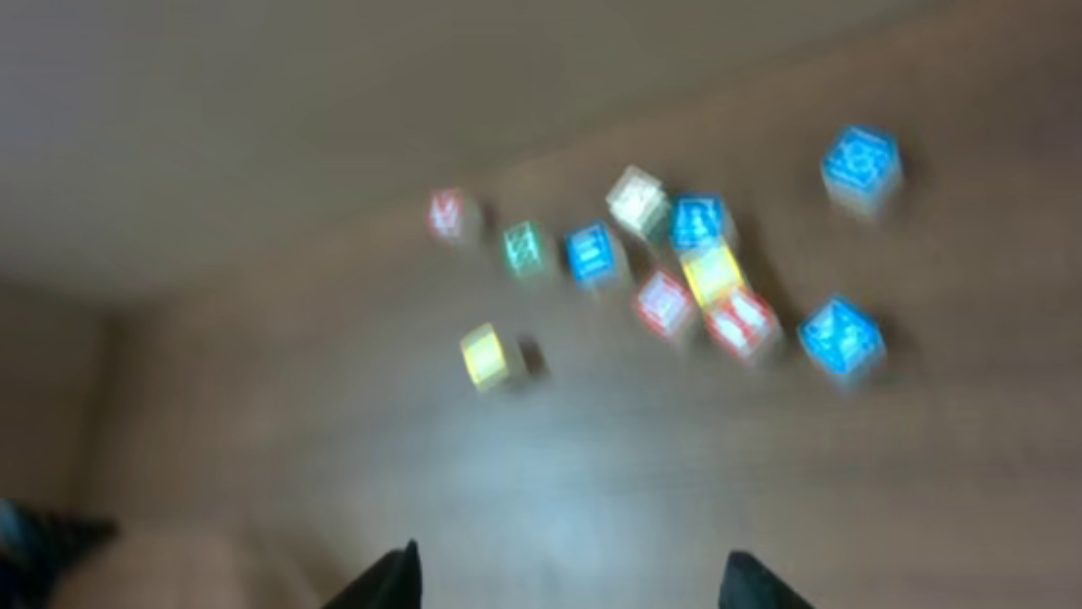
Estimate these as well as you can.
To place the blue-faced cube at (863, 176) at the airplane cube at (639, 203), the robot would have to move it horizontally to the left in the image.
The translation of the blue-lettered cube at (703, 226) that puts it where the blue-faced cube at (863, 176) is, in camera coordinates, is 3.1 inches right, 0.8 inches up and 1.5 inches back.
